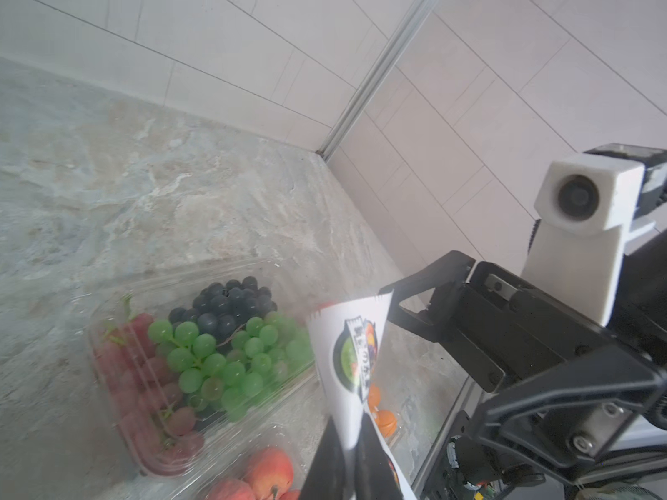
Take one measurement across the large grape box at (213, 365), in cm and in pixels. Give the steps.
Real size: about 19.1 cm
Edge pixels: (180, 271), (241, 441)
Size in pixels = sqrt((241 - 180)^2 + (441 - 271)^2) = 181 px
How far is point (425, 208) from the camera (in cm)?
73.2
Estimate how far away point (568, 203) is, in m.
0.154
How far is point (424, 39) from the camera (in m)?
0.677
